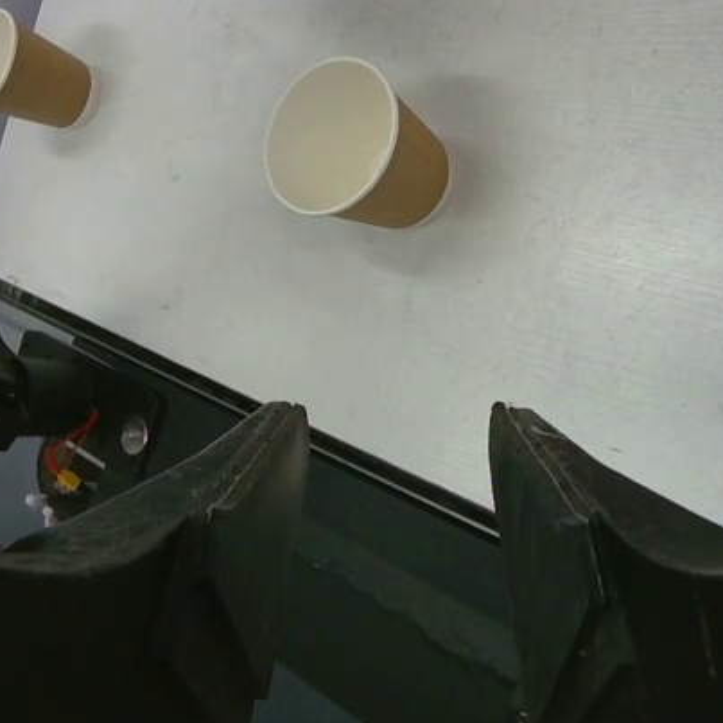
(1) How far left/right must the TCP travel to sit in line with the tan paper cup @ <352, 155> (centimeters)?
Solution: Looks like 2.3 cm to the left.
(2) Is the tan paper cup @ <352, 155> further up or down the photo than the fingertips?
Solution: The tan paper cup @ <352, 155> is further up in the photo.
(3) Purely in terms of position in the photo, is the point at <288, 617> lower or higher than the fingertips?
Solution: The point at <288, 617> is lower in the photo.
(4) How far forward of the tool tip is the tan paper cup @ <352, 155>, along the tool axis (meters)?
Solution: It's 0.234 m.
